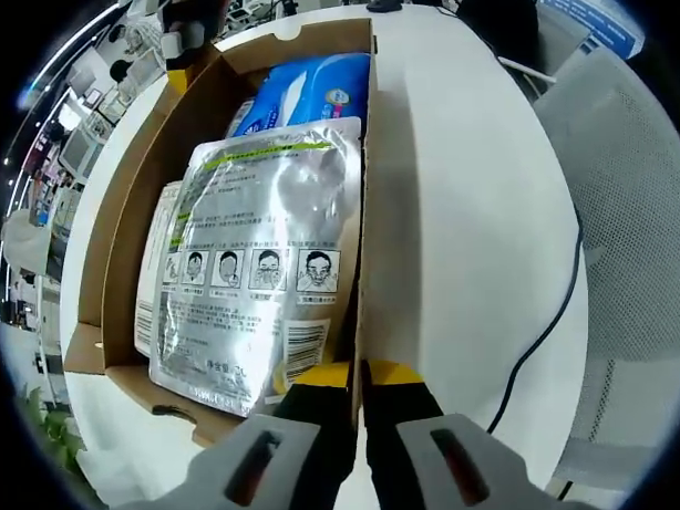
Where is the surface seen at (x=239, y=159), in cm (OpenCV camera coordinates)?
(-6.0, -5.6, 12.1)

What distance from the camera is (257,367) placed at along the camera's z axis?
0.09 metres

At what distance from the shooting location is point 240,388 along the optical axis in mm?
82

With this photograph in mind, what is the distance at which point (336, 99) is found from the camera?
0.422 feet

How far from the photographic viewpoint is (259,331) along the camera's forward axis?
90 millimetres

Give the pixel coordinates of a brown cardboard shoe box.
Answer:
(119, 243)

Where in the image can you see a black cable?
[553,323]

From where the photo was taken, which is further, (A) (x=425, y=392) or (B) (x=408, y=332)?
(B) (x=408, y=332)

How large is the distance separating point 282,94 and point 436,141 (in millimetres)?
135

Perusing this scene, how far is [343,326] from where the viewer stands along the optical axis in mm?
98

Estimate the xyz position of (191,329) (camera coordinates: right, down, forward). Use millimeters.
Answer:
(-72, 35, 92)

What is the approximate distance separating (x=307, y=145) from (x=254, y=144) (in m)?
0.04

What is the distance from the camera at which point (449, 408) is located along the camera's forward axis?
0.12 m

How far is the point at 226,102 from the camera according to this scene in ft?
0.58

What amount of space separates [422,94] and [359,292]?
0.740ft

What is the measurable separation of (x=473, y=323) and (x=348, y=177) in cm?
12.2

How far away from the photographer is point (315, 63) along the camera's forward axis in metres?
0.15

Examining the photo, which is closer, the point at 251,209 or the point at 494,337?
the point at 251,209
